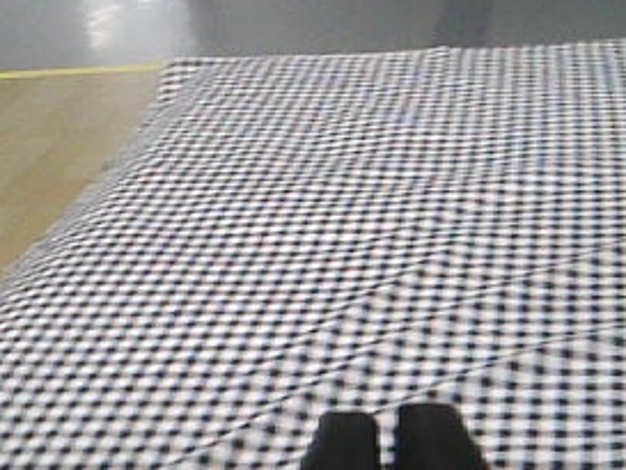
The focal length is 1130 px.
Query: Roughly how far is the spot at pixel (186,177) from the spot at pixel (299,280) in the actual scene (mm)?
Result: 337 millimeters
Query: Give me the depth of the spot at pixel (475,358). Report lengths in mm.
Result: 947 millimeters
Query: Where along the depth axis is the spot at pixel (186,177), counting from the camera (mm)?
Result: 1401 millimeters
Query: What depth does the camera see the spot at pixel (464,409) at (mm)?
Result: 888 millimeters
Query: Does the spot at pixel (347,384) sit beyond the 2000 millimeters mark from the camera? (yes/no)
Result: no
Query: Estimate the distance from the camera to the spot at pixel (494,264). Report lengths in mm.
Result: 1084 millimeters
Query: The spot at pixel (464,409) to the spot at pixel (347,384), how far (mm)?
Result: 108 millimeters
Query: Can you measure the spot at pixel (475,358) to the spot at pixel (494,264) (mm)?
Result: 161 millimeters
